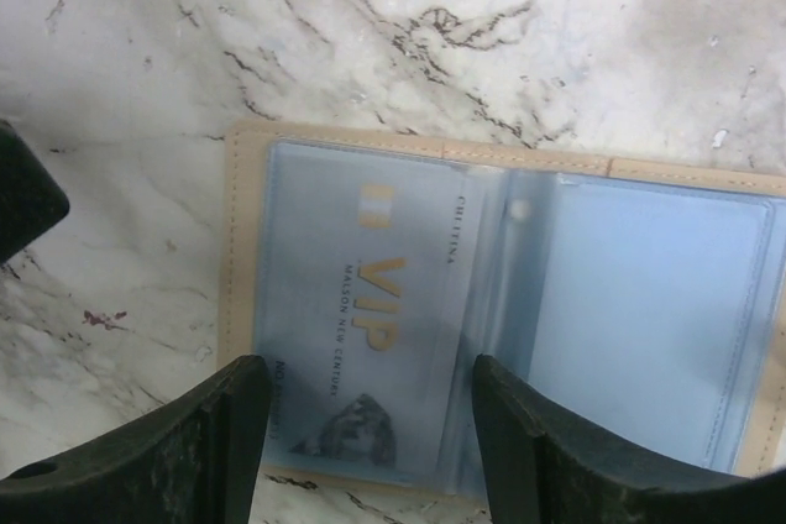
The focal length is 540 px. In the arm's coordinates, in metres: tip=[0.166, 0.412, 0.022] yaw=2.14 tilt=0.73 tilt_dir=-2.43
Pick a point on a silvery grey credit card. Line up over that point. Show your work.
Silvery grey credit card: at (371, 215)
Going straight down, the gripper lands at: (373, 360)
Error right in the image ~ 0.000 m
Error up in the image ~ 0.041 m
Image right, in the arm's axes = (cos(yaw), sin(yaw)) = (cos(2.14), sin(2.14)) = (-0.539, 0.842)
Image up, in the arm's axes = (-sin(yaw), cos(yaw)) = (-0.842, -0.539)
Move = error right * image right + error up * image up = 0.000 * (-0.539, 0.842) + 0.041 * (-0.842, -0.539) = (-0.035, -0.022) m
New position = tip + move = (0.166, 0.412) + (-0.035, -0.022) = (0.131, 0.390) m
Length of the move = sqrt((-0.035)**2 + (-0.022)**2) = 0.041 m
Lined up before moving (within 0.02 m)? 0.041 >= 0.02, so no
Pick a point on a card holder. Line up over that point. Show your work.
Card holder: at (622, 272)
Going straight down, the gripper lands at: (373, 360)
Error right in the image ~ 0.068 m
Error up in the image ~ 0.025 m
Image right, in the arm's axes = (cos(yaw), sin(yaw)) = (cos(2.14), sin(2.14)) = (-0.539, 0.842)
Image up, in the arm's axes = (-sin(yaw), cos(yaw)) = (-0.842, -0.539)
Move = error right * image right + error up * image up = 0.068 * (-0.539, 0.842) + 0.025 * (-0.842, -0.539) = (-0.058, 0.044) m
New position = tip + move = (0.166, 0.412) + (-0.058, 0.044) = (0.108, 0.456) m
Length of the move = sqrt((-0.058)**2 + 0.044**2) = 0.073 m
Lined up before moving (within 0.02 m)? 0.073 >= 0.02, so no
